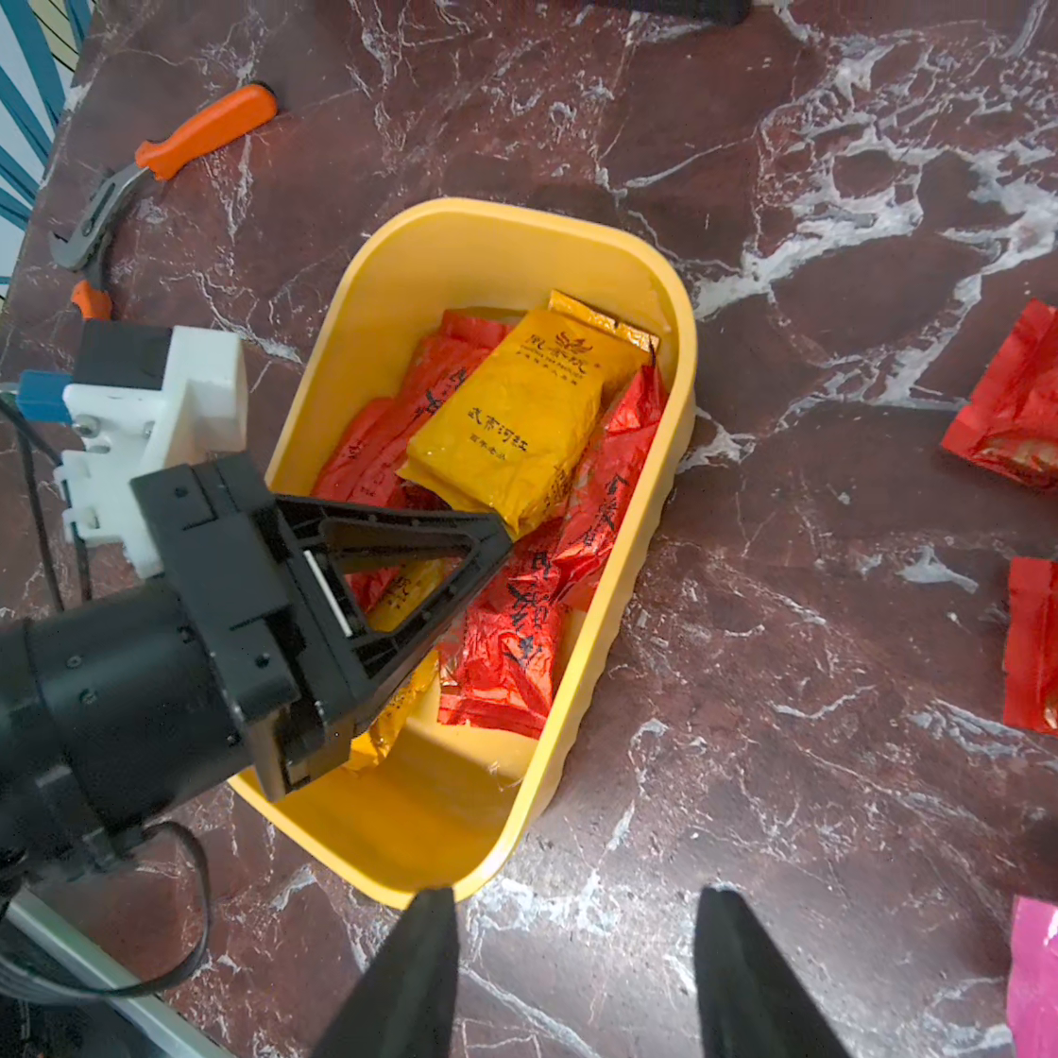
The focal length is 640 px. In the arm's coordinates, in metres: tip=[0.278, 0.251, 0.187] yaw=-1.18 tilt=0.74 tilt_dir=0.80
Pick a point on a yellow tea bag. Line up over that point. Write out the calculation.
Yellow tea bag: at (516, 424)
Where the gripper would land: (724, 783)
Offset right in the picture ~ -0.068 m
Offset up in the picture ~ 0.130 m
Picture right, in the arm's axes = (cos(yaw), sin(yaw)) = (cos(-1.18), sin(-1.18)) = (0.381, -0.925)
Picture up, in the arm's axes = (-sin(yaw), cos(yaw)) = (0.925, 0.381)
Move = offset right * picture right + offset up * picture up = -0.068 * (0.381, -0.925) + 0.130 * (0.925, 0.381) = (0.094, 0.112) m
New position = tip + move = (0.278, 0.251) + (0.094, 0.112) = (0.372, 0.363) m
Distance to move = sqrt(0.094**2 + 0.112**2) = 0.146 m
Lined up already (within 0.02 m)? 0.146 >= 0.02, so no
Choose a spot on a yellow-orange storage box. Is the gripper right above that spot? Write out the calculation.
Yellow-orange storage box: at (426, 844)
Where the gripper would land: (724, 783)
Offset right in the picture ~ -0.116 m
Offset up in the picture ~ -0.024 m
Picture right, in the arm's axes = (cos(yaw), sin(yaw)) = (cos(-1.18), sin(-1.18)) = (0.381, -0.925)
Picture up, in the arm's axes = (-sin(yaw), cos(yaw)) = (0.925, 0.381)
Move = offset right * picture right + offset up * picture up = -0.116 * (0.381, -0.925) + (-0.024) * (0.925, 0.381) = (-0.066, 0.098) m
New position = tip + move = (0.278, 0.251) + (-0.066, 0.098) = (0.212, 0.349) m
Distance to move = sqrt((-0.066)**2 + 0.098**2) = 0.118 m
Lined up (within 0.02 m)? 0.118 >= 0.02, so no
